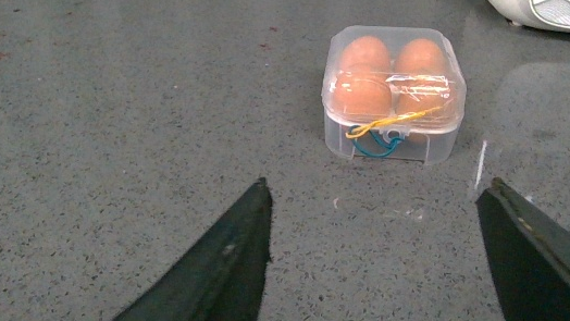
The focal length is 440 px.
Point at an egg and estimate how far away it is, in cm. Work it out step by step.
Pixel: (362, 98)
Opposite edges: (332, 96), (391, 96)
Size in the image = 391 - 332 = 59 px
True size ≈ 4.0 cm
Depth = focal length * true size / size in the image = 440 * 4.0 / 59 = 29.8 cm
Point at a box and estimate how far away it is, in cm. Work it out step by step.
Pixel: (394, 85)
Opposite edges: (322, 88), (463, 99)
Size in the image = sqrt((463 - 322)^2 + (99 - 88)^2) = 141 px
True size ≈ 9.8 cm
Depth = focal length * true size / size in the image = 440 * 9.8 / 141 = 30.6 cm
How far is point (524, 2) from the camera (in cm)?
50.1
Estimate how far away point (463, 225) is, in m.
0.269
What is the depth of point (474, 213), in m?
0.278
